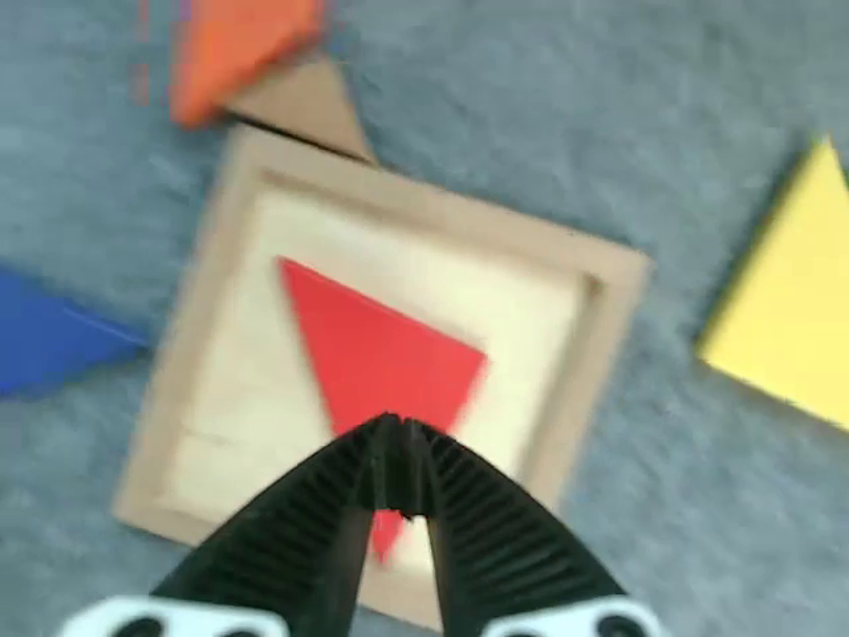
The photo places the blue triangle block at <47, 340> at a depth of 17.7cm.
